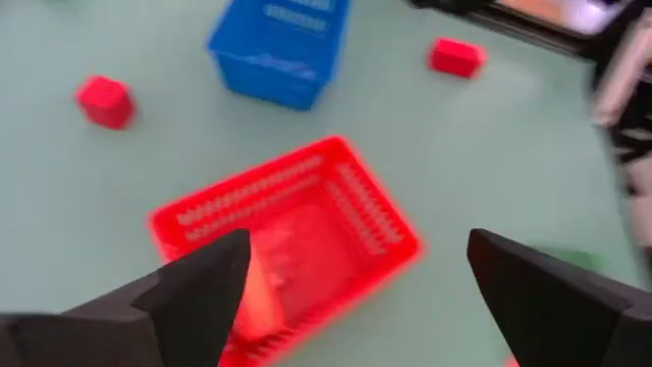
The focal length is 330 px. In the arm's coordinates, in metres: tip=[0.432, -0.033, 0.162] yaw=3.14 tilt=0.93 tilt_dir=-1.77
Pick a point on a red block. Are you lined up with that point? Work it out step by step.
Red block: pixel (103, 97)
Going straight down, the gripper lands at: (291, 322)
Error right in the picture ≈ -0.164 m
Error up in the picture ≈ 0.159 m
Picture right, in the arm's axes = (cos(yaw), sin(yaw)) = (cos(3.14), sin(3.14)) = (-1.000, 0.002)
Picture up, in the arm's axes = (-sin(yaw), cos(yaw)) = (-0.002, -1.000)
Move = error right × picture right + error up × picture up = -0.164 × (-1.000, 0.002) + 0.159 × (-0.002, -1.000) = (0.164, -0.159) m
New position = tip + move = (0.432, -0.033) + (0.164, -0.159) = (0.596, -0.192) m
Length of the move = √(0.164² + (-0.159)²) = 0.228 m
Lined up (within 0.02 m)? 0.228 ≥ 0.02, so no
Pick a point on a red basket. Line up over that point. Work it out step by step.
Red basket: pixel (333, 238)
Going straight down, the gripper lands at: (291, 322)
Error right in the picture ≈ 0.033 m
Error up in the picture ≈ 0.068 m
Picture right, in the arm's axes = (cos(yaw), sin(yaw)) = (cos(3.14), sin(3.14)) = (-1.000, 0.002)
Picture up, in the arm's axes = (-sin(yaw), cos(yaw)) = (-0.002, -1.000)
Move = error right × picture right + error up × picture up = 0.033 × (-1.000, 0.002) + 0.068 × (-0.002, -1.000) = (-0.033, -0.068) m
New position = tip + move = (0.432, -0.033) + (-0.033, -0.068) = (0.399, -0.101) m
Length of the move = √((-0.033)² + (-0.068)²) = 0.076 m
Lined up before the move (within 0.02 m)? 0.076 ≥ 0.02, so no
